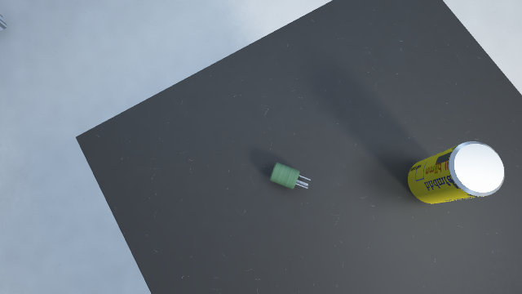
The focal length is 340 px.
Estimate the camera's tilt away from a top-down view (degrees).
approximately 14°
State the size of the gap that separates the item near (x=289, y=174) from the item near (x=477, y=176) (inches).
approximately 6in
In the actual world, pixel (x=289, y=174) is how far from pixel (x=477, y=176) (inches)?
approximately 9in
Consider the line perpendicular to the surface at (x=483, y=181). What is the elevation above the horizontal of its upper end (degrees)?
approximately 90°
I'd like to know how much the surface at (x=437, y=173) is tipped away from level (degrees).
approximately 90°
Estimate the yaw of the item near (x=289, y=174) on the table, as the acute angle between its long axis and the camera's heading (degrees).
approximately 70°
